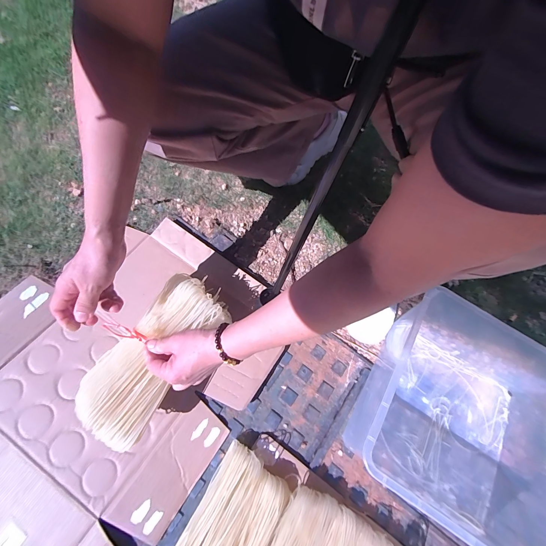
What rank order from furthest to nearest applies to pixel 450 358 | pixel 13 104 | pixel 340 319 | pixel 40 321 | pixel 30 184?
pixel 13 104 → pixel 30 184 → pixel 450 358 → pixel 40 321 → pixel 340 319

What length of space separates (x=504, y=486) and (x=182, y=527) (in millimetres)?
531

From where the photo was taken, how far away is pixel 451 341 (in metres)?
0.58

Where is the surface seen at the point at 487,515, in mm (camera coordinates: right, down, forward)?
(351, 398, 454)

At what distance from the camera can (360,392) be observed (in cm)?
50.6

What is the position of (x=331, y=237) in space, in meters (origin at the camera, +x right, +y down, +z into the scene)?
(0.135, -0.082, 0.640)

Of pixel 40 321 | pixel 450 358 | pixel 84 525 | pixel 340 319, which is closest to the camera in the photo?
pixel 340 319

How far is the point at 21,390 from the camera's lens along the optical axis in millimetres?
439

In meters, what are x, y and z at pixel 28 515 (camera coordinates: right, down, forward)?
(-0.340, 0.337, 0.385)

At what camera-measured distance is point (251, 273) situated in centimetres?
57.3

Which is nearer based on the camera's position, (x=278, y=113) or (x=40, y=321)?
(x=278, y=113)

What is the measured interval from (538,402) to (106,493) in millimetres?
782

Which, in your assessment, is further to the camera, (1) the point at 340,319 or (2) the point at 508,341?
(2) the point at 508,341

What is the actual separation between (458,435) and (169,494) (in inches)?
19.41

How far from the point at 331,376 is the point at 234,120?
45.9 cm

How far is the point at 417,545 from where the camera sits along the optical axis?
43.3cm

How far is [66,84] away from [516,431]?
4.247ft

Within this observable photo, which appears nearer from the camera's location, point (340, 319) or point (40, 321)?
point (340, 319)

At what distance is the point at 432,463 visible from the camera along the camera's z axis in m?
0.47

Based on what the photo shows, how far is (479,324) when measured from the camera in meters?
0.60

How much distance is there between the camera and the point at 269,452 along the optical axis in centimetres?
45.1

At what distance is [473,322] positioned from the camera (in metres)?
0.60

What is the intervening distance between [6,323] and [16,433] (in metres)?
0.17
